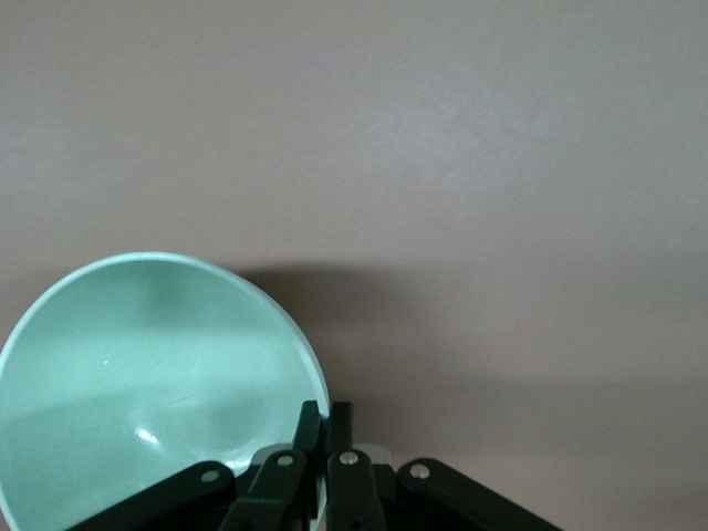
What's the range from the camera to the spot at (535, 299)? -> 8.0 inches
Could you estimate how far the spot at (269, 120) is from the camera? -> 7.8 inches
Next: the spot at (440, 392) or the spot at (22, 358), which is closer to the camera? -> the spot at (22, 358)
Estimate how far from the lens the spot at (462, 272) is. -> 8.0 inches
